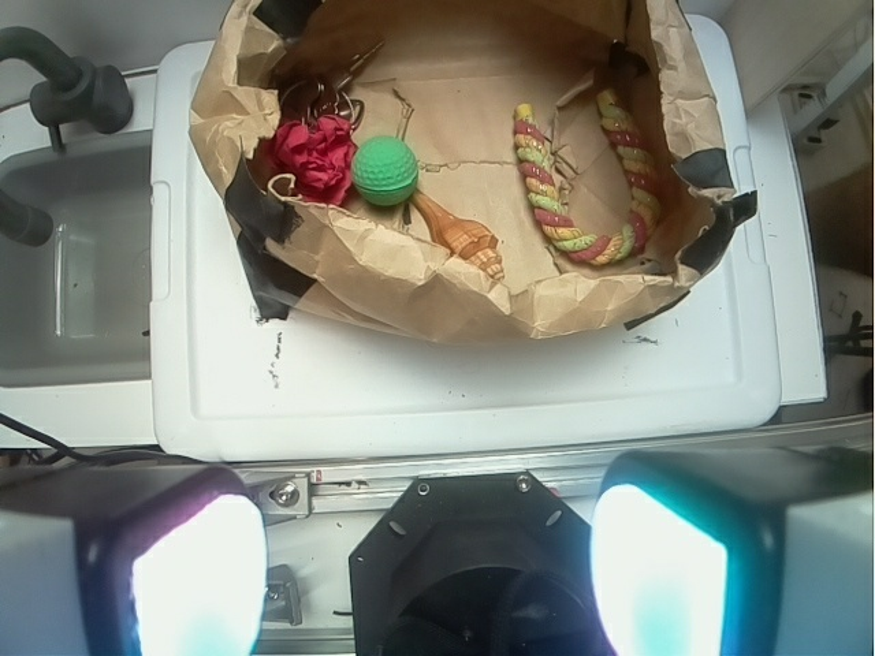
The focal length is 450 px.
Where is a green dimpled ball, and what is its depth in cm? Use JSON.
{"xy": [384, 163], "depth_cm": 26.1}
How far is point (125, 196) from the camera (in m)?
0.326
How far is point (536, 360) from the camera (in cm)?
28.9
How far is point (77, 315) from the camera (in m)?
0.321
